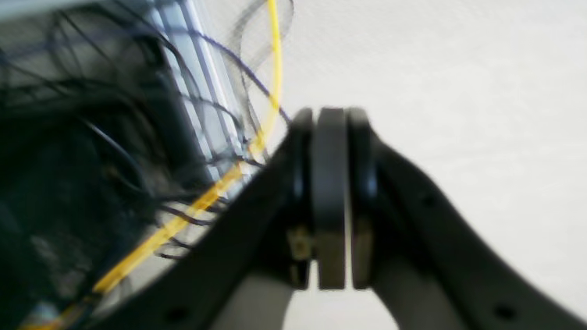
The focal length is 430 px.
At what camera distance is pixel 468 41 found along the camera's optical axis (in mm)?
582

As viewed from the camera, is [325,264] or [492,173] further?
[492,173]

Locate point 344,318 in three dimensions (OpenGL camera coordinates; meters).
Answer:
(0.096, -0.281, -0.779)

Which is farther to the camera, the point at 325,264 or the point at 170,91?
the point at 170,91

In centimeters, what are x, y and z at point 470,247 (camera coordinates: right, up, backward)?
(3.0, -1.4, -6.9)

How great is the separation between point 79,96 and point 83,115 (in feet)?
0.13

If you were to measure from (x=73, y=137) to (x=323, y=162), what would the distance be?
0.56 meters

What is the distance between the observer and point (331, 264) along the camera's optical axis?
97 mm

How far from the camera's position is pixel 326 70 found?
2.013ft

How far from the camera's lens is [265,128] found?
0.67 metres

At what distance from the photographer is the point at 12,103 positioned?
664 mm

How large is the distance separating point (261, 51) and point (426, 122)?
0.27 meters

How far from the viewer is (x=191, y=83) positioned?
609 mm

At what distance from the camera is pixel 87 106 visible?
64.2 centimetres

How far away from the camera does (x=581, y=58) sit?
0.58 metres

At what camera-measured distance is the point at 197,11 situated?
1.929 feet

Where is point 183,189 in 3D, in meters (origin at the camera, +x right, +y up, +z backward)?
(-0.165, -0.038, -0.683)

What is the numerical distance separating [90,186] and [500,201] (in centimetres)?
61.5

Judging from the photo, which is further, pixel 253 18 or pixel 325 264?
pixel 253 18

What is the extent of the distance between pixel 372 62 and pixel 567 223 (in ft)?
1.48

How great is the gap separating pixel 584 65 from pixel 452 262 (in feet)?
2.21
